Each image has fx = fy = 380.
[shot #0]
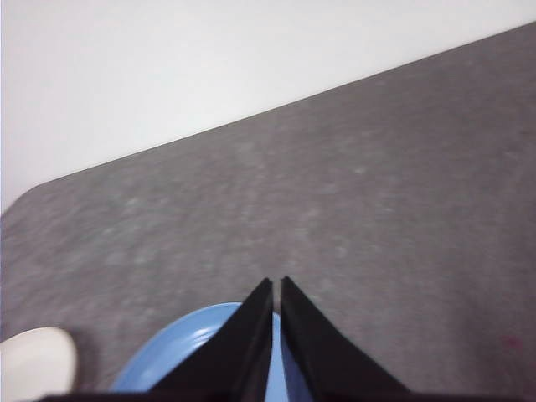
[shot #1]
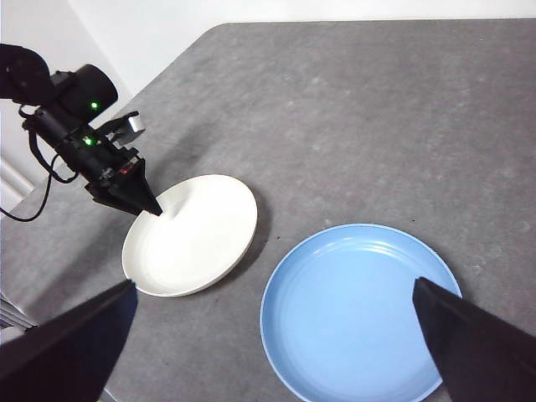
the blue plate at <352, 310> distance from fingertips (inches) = 11.7
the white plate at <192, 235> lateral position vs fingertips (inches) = left: 4.6
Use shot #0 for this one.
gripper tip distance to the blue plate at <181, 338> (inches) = 11.4
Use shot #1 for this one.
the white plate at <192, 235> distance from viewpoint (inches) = 21.3
